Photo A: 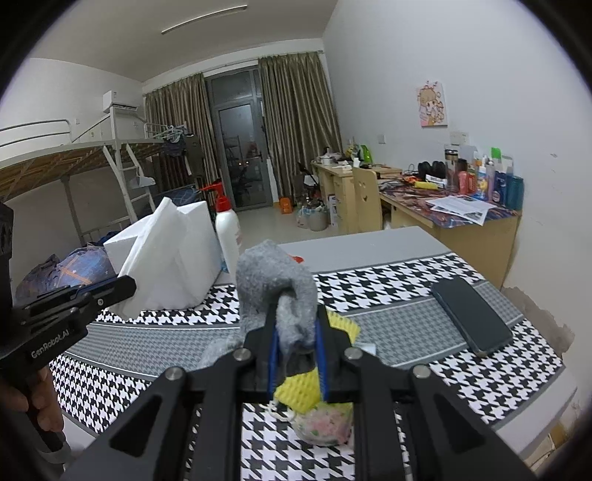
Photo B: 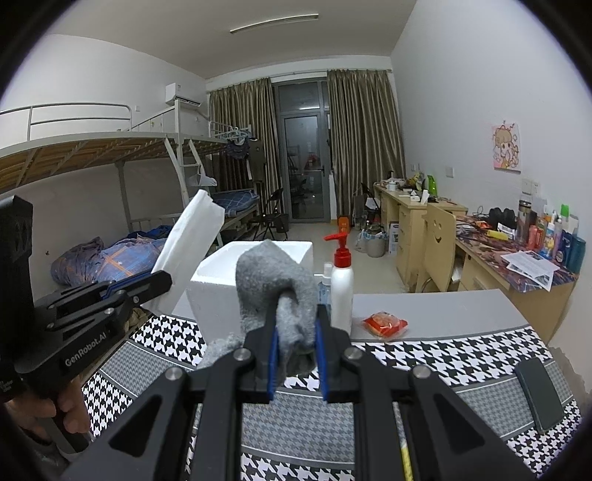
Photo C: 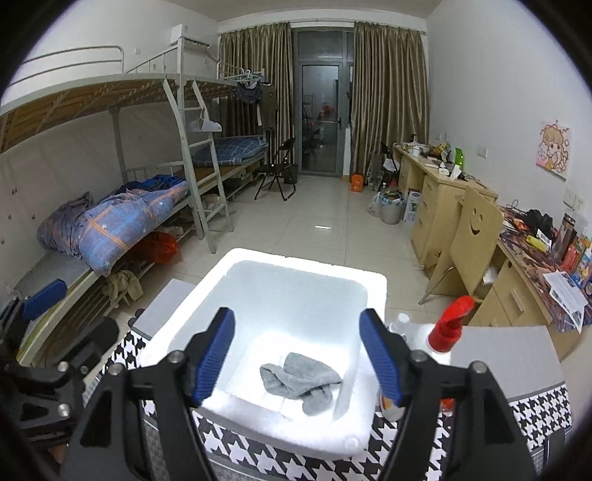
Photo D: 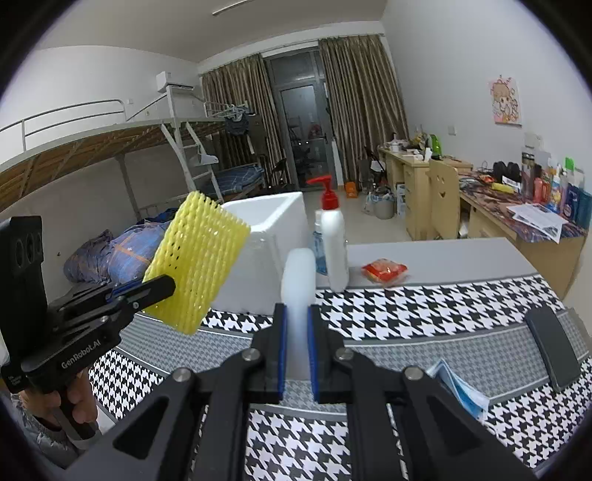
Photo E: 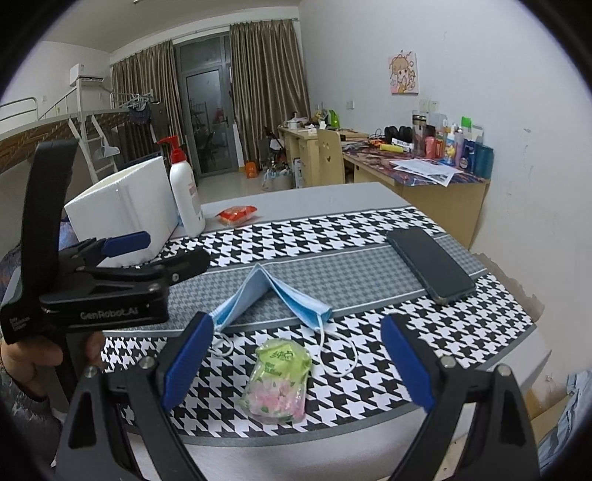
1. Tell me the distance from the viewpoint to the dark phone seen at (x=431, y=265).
Roughly 0.9 feet.
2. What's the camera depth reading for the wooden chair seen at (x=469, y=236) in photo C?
Roughly 2.8 feet.
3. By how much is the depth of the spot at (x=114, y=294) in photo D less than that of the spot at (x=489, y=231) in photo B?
2.2 feet.
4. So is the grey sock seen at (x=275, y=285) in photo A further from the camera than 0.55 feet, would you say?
No.
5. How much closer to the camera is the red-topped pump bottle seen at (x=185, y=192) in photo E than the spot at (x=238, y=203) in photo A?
12.1 feet.
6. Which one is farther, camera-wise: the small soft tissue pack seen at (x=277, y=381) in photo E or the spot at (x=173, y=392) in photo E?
The small soft tissue pack seen at (x=277, y=381) in photo E.
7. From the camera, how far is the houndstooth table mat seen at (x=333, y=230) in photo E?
Roughly 1.3 feet.
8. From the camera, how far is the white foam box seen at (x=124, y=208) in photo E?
Roughly 0.9 feet.
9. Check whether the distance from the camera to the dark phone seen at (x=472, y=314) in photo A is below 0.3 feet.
No.
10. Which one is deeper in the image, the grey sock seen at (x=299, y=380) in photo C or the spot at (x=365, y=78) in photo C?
The spot at (x=365, y=78) in photo C.
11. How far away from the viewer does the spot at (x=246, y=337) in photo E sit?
Roughly 0.7 feet.
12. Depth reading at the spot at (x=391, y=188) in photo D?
Roughly 8.3 feet.
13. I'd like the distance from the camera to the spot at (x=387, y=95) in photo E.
Roughly 4.1 feet.
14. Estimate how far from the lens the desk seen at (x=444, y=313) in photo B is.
Roughly 1.4 feet.
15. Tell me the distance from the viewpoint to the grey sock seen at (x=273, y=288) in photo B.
Roughly 0.4 feet.
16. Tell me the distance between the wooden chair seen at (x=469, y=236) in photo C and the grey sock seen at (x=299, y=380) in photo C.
Roughly 3.4 feet.
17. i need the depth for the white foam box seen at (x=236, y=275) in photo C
Roughly 0.8 feet.
